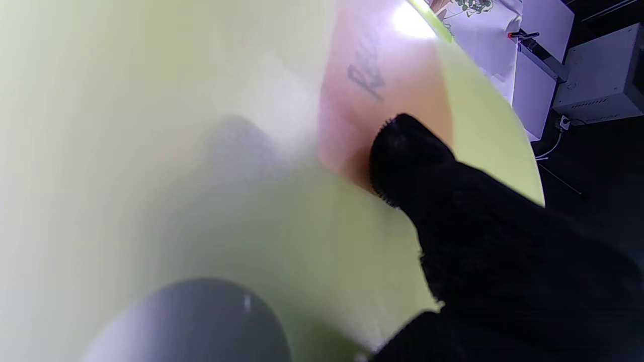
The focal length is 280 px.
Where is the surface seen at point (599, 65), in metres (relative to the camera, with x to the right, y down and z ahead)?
(1.907, -0.801, 1.804)

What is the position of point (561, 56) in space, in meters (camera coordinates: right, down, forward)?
(1.784, -0.932, 1.962)

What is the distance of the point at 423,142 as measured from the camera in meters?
0.085

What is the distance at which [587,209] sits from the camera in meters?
2.066

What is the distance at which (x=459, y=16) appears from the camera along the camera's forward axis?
101.1 centimetres

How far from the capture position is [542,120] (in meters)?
1.932

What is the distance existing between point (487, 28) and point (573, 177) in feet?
5.620

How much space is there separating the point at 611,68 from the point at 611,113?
290 mm

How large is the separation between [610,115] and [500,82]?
1.579 m

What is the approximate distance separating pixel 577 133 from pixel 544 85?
0.508 metres

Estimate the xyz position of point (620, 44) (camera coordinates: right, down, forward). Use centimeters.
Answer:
(199.0, -91.3, 174.1)

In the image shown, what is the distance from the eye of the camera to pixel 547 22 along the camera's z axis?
1883 mm

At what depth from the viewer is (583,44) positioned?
1941mm

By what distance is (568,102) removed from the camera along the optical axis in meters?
1.895

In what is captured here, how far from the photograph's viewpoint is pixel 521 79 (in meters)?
1.833

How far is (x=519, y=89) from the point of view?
182.1 cm
